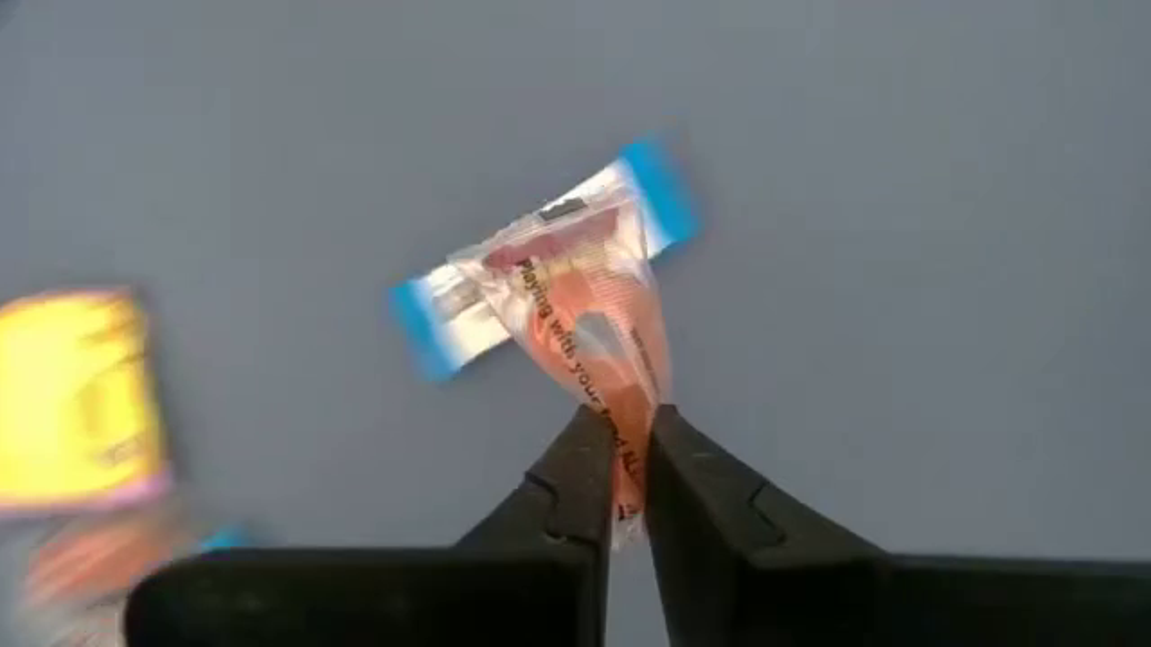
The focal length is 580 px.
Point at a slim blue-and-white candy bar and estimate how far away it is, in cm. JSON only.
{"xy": [450, 322], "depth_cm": 18.2}
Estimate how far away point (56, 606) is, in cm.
20.5
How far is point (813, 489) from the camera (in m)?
0.182
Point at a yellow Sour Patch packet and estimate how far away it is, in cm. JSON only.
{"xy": [81, 437], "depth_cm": 20.0}
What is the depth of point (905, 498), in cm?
17.9
